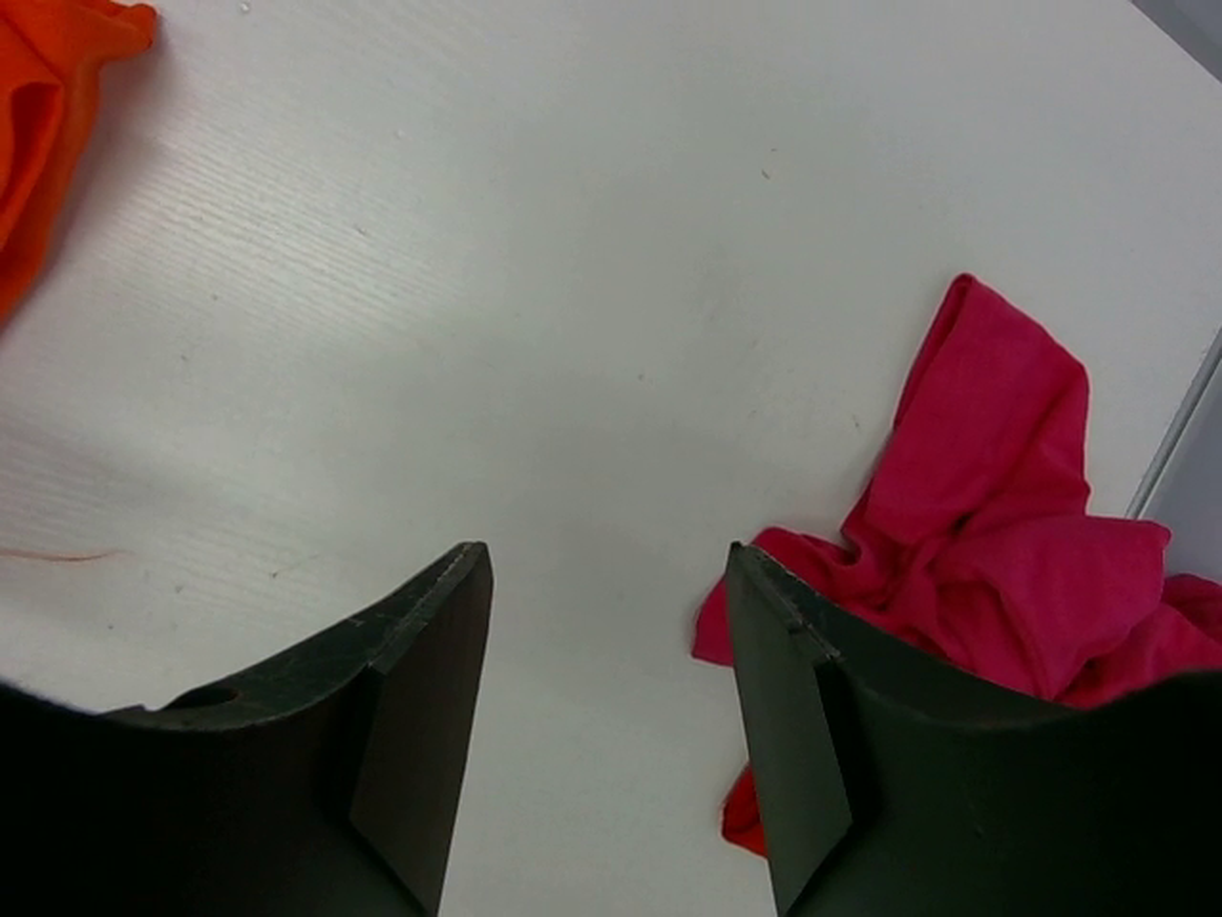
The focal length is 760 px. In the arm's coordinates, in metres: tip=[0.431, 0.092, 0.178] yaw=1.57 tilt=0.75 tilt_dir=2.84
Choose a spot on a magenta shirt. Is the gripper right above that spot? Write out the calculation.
Magenta shirt: at (1012, 554)
Where the gripper would land: (499, 447)
Offset right in the image ≈ 0.204 m
Offset up in the image ≈ -0.046 m
Image right, in the arm's axes = (cos(yaw), sin(yaw)) = (cos(1.57), sin(1.57)) = (0.001, 1.000)
Image up, in the arm's axes = (-sin(yaw), cos(yaw)) = (-1.000, 0.001)
Move = offset right * image right + offset up * image up = 0.204 * (0.001, 1.000) + (-0.046) * (-1.000, 0.001) = (0.046, 0.204) m
New position = tip + move = (0.431, 0.092) + (0.046, 0.204) = (0.477, 0.296) m
Distance to move = sqrt(0.046^2 + 0.204^2) = 0.209 m
Lined up (within 0.02 m)? 0.209 >= 0.02, so no
